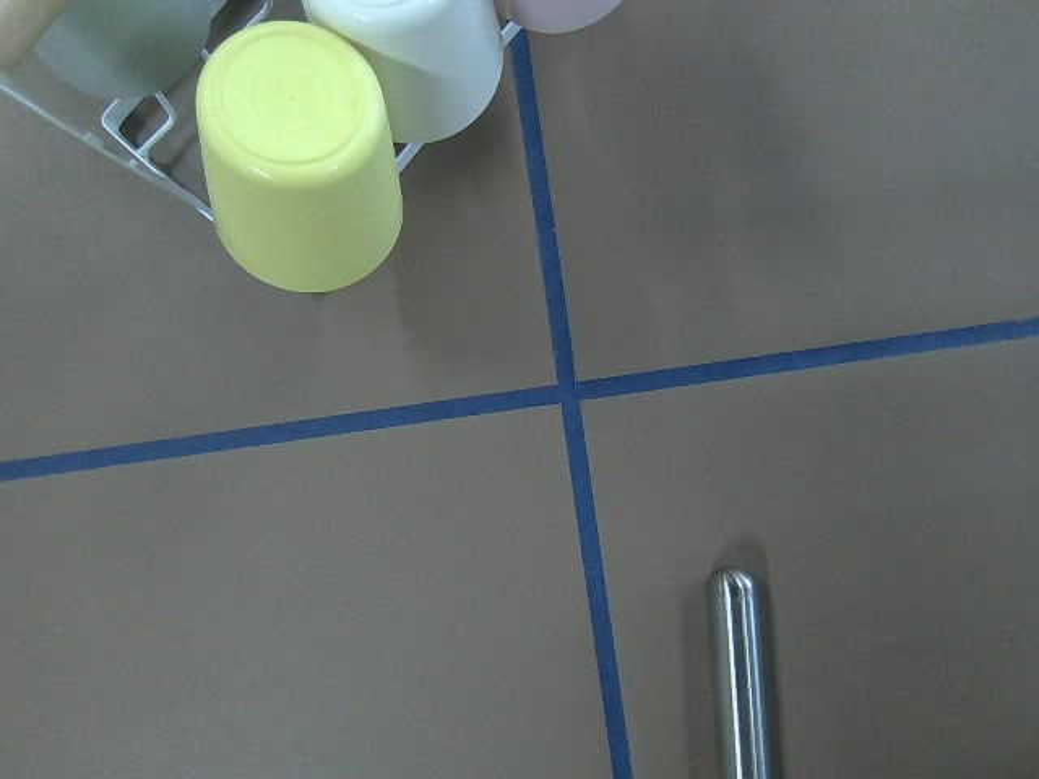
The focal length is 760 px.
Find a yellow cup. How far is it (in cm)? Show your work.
Position in the image: (294, 125)
Endpoints: (205, 173), (390, 140)
Size in pixels = √((390 − 205)² + (173 − 140)²) = 188 px
Real size ≈ 6.1 cm
Depth = focal length × real size ÷ size in pixels = 760 × 6.1 ÷ 188 = 24.7 cm
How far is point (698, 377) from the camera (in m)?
0.39
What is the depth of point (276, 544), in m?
0.39
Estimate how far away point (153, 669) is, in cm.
38.7
